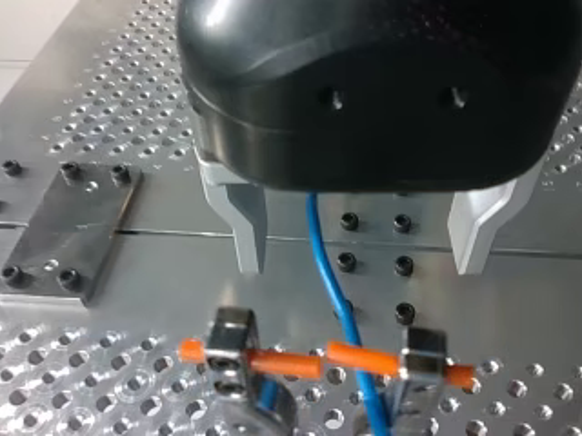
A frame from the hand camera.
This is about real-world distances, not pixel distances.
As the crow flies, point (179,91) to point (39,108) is 10 cm.
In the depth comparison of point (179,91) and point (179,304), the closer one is point (179,304).
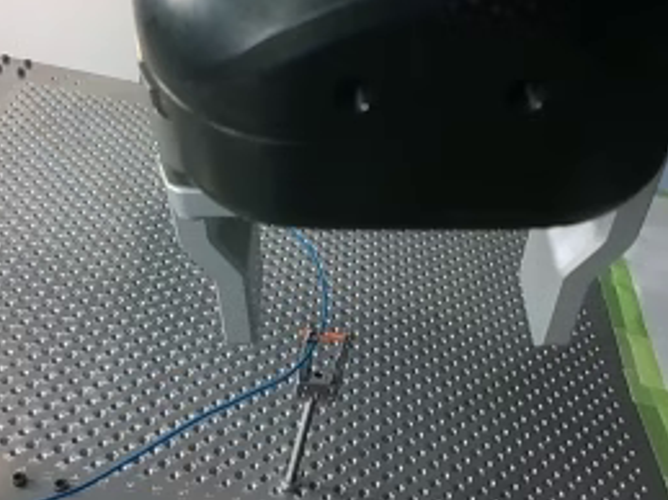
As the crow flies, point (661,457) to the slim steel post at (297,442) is 36 cm.
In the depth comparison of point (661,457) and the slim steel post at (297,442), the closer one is the slim steel post at (297,442).
